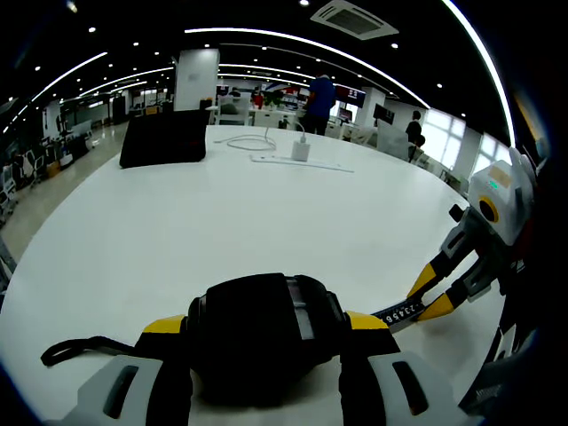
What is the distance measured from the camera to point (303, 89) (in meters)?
4.892

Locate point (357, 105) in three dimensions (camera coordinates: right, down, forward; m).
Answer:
(1.670, -2.376, 2.937)

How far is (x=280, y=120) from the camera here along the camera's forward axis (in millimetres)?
3042

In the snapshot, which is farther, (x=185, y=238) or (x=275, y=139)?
(x=275, y=139)

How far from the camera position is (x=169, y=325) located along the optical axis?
0.078 m

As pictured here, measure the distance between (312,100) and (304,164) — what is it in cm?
274.0

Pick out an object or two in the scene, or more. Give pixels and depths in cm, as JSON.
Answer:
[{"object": "black tape measure case", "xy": [264, 356], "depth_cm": 5.6}]

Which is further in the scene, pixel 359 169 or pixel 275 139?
pixel 275 139

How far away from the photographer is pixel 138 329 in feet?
0.358

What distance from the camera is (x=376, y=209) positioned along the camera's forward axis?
334mm

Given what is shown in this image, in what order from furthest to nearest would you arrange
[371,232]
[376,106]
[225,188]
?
[376,106]
[225,188]
[371,232]

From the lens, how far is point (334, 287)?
17.9cm

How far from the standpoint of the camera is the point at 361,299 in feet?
0.552

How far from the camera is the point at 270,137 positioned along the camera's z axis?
0.700 meters

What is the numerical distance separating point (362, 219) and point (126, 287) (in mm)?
340

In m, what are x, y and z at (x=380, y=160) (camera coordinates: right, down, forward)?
(0.537, -0.323, 0.799)

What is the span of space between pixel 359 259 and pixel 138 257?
26.0cm

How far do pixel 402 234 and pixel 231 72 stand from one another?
6528 mm
